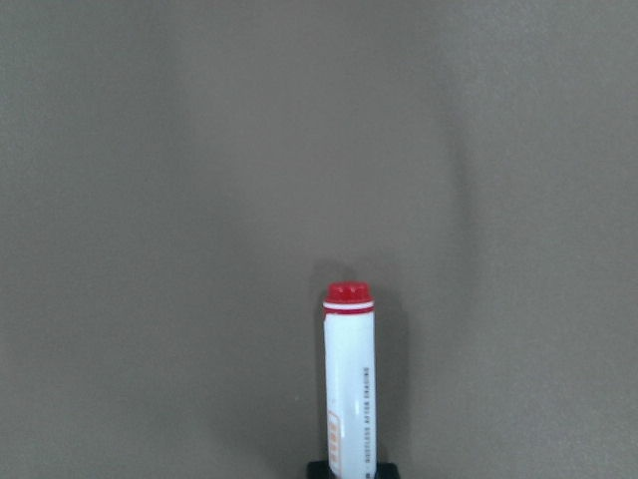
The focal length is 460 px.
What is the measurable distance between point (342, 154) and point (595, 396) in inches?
4.50

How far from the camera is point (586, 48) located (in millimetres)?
145

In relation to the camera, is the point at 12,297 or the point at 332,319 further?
the point at 12,297

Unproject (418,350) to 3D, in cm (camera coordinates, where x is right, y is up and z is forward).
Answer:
(3.3, -3.6, 15.3)

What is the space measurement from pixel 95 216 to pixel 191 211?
3.4cm

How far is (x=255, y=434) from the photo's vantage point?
158 millimetres

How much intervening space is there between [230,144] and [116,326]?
74mm

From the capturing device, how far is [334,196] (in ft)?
0.500

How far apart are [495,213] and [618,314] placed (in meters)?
0.051

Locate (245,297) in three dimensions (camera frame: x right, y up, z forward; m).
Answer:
(-0.025, -0.019, 0.156)

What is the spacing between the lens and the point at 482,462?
154 mm

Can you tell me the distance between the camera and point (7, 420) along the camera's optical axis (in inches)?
6.42

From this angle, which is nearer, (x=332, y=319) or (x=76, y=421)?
(x=332, y=319)

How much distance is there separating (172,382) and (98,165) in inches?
3.08

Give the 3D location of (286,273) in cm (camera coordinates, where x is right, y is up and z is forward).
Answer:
(-1.1, -1.1, 15.4)

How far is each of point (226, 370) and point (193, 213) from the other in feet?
0.179

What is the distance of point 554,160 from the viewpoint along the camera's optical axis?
14.8 centimetres

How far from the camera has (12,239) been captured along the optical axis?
0.160m

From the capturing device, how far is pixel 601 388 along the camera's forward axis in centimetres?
15.0

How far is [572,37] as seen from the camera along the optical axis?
0.145m
